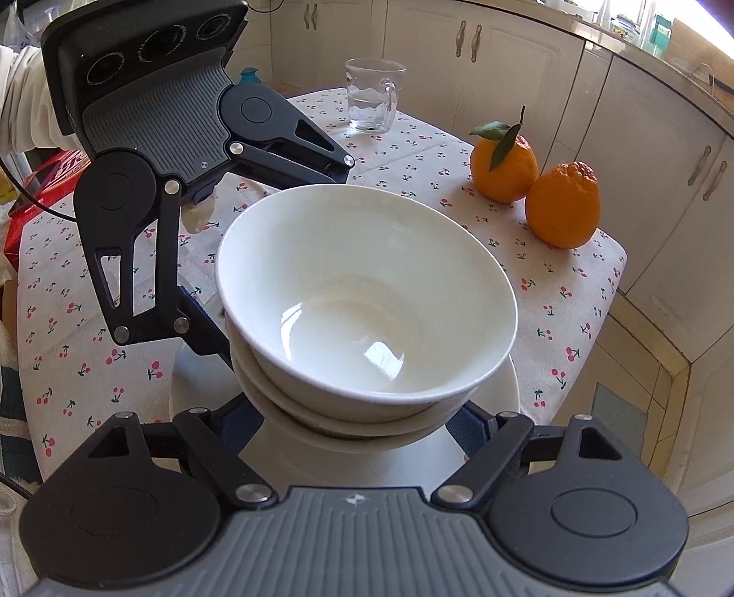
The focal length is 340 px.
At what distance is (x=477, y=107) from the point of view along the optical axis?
96.4 cm

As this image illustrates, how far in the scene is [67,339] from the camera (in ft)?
0.693

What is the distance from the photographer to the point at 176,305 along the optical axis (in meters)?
0.134

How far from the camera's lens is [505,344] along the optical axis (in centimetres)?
9.8

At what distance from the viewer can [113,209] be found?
0.117 meters

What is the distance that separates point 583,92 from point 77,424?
1207 mm

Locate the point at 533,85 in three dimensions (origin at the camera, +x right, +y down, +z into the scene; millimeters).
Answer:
(542, -701, 764)

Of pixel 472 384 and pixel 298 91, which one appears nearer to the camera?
pixel 472 384

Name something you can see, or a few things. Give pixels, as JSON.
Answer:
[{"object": "glass mug", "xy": [372, 97]}]

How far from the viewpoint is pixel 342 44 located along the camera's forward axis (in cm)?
117.0

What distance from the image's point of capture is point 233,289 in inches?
4.04

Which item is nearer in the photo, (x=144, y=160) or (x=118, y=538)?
(x=118, y=538)

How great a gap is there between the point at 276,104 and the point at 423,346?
15.2 centimetres

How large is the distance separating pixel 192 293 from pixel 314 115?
363mm

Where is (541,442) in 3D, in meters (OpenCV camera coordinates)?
(0.052, 0.035, 0.080)

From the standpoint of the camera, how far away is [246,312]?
0.360 feet

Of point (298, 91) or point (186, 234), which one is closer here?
point (186, 234)

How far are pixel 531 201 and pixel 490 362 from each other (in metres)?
0.281
